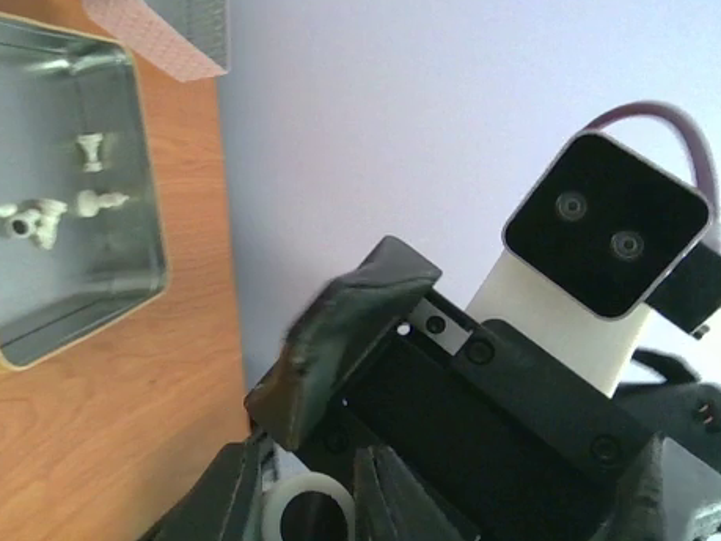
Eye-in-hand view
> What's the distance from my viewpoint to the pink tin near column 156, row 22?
Roughly 18.7 in from the viewpoint.
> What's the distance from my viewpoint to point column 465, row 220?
Roughly 28.7 in from the viewpoint.
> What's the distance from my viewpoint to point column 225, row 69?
Roughly 23.5 in from the viewpoint.
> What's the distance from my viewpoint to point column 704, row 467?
Roughly 6.0 in from the viewpoint.
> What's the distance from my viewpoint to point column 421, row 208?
Roughly 29.0 in from the viewpoint.
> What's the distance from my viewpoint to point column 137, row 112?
Roughly 16.8 in from the viewpoint.
